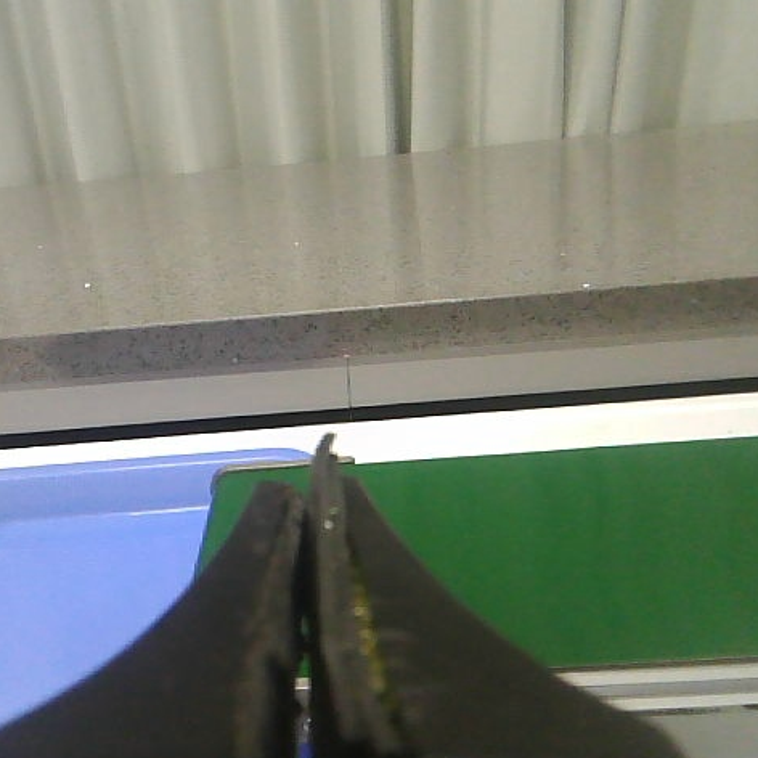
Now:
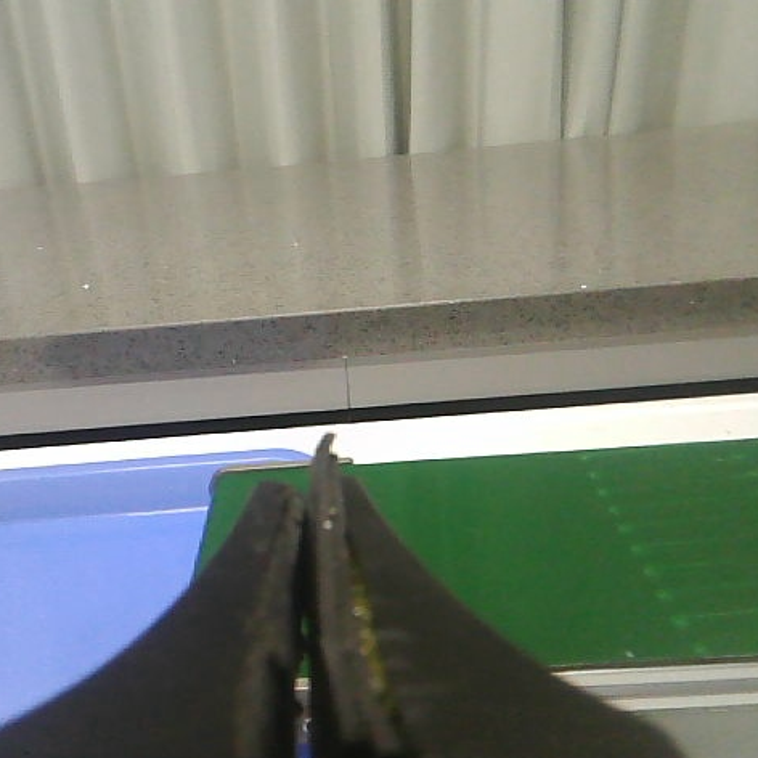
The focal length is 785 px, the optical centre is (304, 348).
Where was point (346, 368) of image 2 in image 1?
[347, 367]
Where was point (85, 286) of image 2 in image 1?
[86, 285]
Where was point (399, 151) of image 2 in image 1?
[400, 150]
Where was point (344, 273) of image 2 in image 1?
[345, 272]
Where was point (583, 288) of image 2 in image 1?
[585, 287]
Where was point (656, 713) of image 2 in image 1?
[655, 713]
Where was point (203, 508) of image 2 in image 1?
[203, 507]
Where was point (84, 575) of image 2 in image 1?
[84, 575]
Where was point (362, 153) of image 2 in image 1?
[363, 152]
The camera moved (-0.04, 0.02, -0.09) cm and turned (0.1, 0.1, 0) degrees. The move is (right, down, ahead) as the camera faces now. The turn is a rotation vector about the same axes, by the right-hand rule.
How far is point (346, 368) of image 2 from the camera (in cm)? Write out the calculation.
In image 1: (347, 367)
Lens distortion: small
Corrected for the turn = (347, 367) rotated by (-0.1, -0.1, 0) degrees = (346, 368)
Shift in x = 346 - 346 = 0 px, too small to triangulate
Depth by eye ≈ 60.6 cm
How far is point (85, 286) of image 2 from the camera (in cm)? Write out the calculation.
In image 1: (86, 285)
Lens distortion: small
Corrected for the turn = (86, 285) rotated by (-0.1, -0.1, 0) degrees = (85, 286)
Shift in x = 85 - 85 = 0 px, too small to triangulate
Depth by eye ≈ 69.2 cm
